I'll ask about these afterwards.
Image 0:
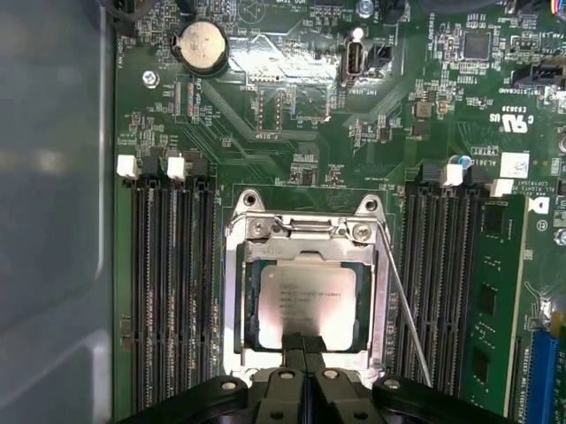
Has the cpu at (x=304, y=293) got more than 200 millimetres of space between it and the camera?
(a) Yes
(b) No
b
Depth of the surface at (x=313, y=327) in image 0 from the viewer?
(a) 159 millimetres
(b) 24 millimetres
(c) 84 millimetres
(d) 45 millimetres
a
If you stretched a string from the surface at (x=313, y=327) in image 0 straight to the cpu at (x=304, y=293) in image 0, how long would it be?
16 millimetres
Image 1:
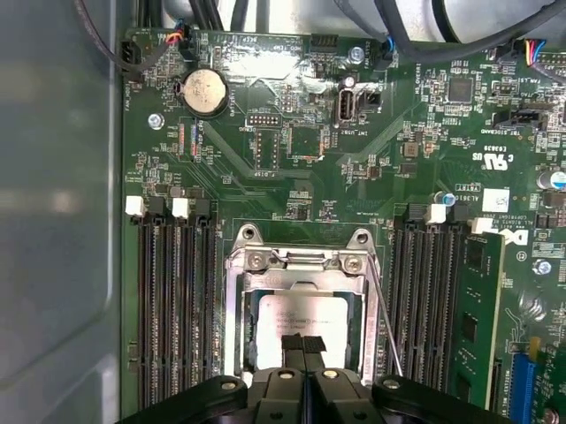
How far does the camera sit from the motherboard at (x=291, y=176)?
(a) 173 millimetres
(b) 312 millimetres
a
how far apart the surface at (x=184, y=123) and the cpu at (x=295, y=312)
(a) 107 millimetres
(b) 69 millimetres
a
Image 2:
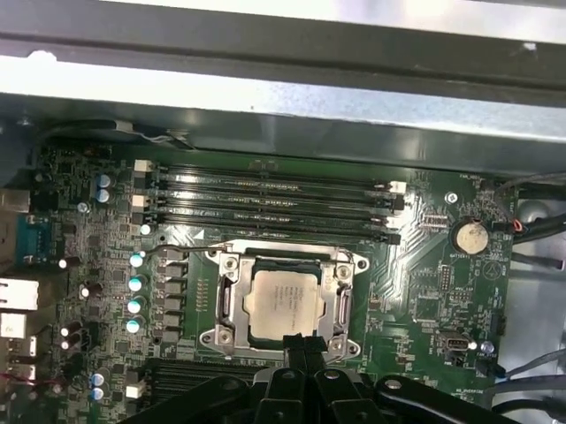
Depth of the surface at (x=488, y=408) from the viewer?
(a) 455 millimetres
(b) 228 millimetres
b
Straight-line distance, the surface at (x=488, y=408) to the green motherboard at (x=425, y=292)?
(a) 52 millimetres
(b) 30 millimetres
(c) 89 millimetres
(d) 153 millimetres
c
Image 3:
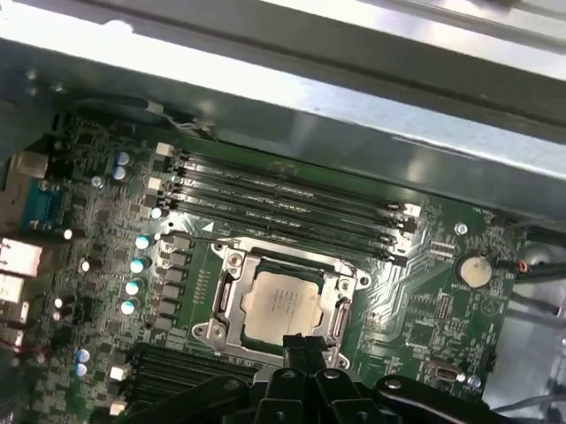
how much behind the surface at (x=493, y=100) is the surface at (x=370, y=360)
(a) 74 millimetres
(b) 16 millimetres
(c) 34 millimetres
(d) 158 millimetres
d
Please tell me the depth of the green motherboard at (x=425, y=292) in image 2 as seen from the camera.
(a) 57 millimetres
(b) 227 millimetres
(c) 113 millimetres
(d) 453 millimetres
b
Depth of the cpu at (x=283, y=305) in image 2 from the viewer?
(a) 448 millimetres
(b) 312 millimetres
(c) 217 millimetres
c
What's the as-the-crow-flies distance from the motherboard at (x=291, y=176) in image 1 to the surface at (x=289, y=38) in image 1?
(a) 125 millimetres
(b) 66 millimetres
b
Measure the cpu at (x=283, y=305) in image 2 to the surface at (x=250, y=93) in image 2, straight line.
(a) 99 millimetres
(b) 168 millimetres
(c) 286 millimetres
b
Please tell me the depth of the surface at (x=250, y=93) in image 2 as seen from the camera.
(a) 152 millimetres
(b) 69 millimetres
b
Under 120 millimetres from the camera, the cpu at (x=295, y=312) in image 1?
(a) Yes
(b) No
b
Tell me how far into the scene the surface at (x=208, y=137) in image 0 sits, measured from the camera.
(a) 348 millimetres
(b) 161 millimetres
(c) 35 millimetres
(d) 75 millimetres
b
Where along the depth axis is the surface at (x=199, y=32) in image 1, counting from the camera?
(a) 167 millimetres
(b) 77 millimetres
a
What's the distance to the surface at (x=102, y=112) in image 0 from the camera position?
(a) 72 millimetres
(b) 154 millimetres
b
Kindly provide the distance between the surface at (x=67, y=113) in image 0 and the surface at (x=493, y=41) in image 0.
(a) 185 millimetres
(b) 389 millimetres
a
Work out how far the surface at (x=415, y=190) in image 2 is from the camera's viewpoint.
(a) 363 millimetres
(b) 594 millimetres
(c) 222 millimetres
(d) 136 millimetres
c
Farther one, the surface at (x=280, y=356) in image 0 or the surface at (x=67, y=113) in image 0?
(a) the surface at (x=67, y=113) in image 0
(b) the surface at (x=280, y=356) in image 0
b
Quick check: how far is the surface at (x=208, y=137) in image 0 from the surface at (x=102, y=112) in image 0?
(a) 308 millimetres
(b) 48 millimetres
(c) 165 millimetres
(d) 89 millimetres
b
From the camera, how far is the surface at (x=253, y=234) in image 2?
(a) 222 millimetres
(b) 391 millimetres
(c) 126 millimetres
a
